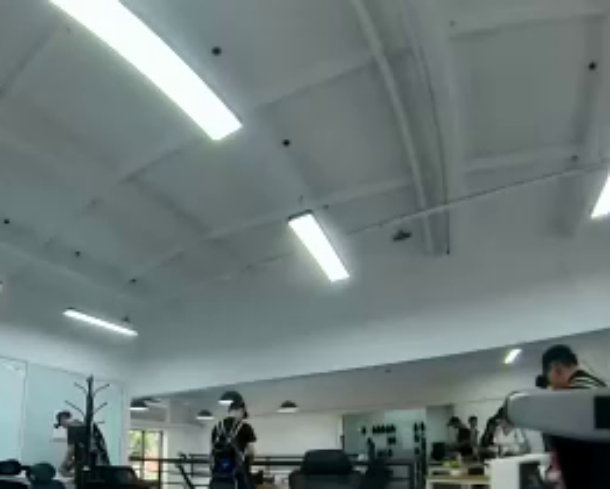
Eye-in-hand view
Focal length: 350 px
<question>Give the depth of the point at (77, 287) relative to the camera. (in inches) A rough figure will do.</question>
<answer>182 inches</answer>
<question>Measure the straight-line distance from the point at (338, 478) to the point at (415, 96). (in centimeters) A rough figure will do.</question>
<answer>296 centimeters</answer>
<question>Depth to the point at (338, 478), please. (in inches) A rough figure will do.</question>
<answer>83 inches</answer>
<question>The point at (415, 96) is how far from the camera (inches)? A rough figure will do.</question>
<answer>123 inches</answer>
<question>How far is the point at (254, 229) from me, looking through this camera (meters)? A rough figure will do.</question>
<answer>4.53 meters</answer>
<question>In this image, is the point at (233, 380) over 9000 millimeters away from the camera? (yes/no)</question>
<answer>no</answer>
